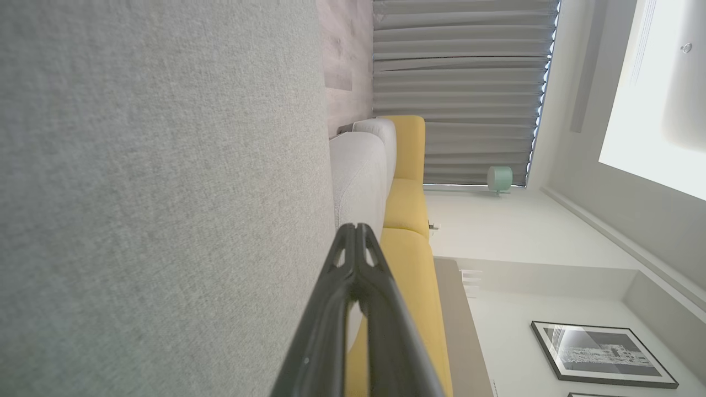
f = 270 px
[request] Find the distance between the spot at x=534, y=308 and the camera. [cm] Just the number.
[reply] 186.3
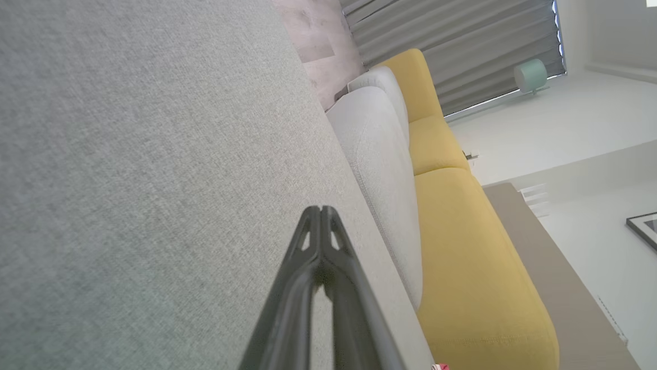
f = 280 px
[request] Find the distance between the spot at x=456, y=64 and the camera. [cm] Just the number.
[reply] 324.0
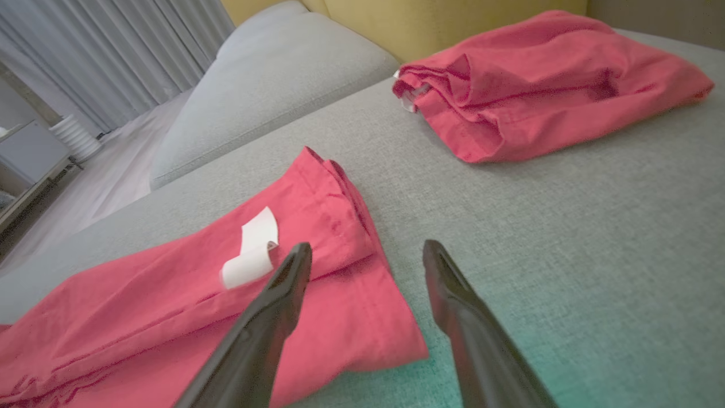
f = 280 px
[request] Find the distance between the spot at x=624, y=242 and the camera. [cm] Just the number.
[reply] 12.0
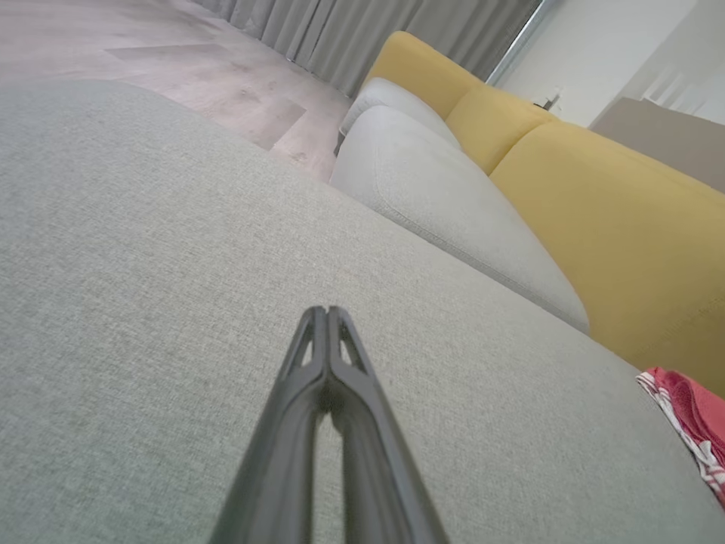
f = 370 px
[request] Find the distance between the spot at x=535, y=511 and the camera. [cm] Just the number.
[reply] 21.5
